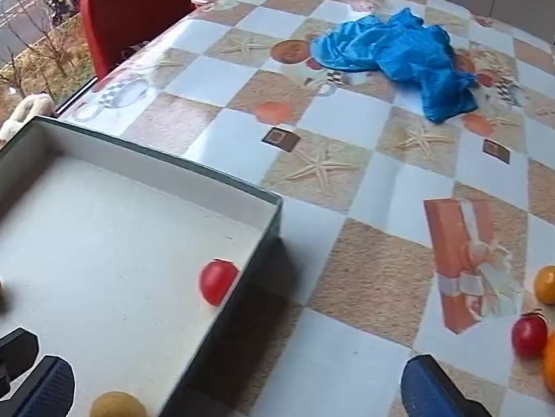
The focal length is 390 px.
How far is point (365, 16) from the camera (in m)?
0.385
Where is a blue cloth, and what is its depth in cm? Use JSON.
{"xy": [413, 53], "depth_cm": 28.1}
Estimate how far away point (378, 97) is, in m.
0.294
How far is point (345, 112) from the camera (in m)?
0.286
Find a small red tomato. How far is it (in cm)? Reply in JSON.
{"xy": [219, 274], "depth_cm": 19.7}
